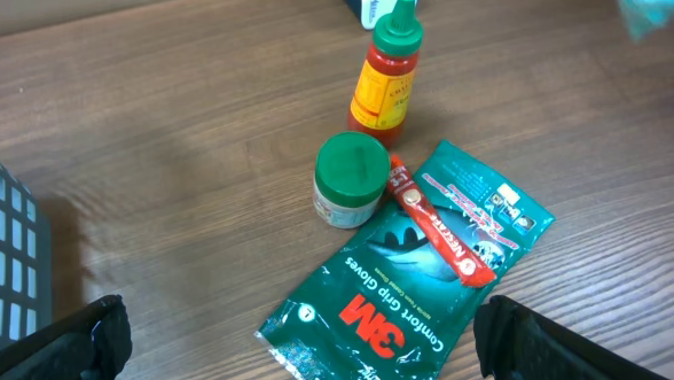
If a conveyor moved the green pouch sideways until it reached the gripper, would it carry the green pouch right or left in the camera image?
left
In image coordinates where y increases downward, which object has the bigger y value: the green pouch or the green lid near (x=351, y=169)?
the green pouch
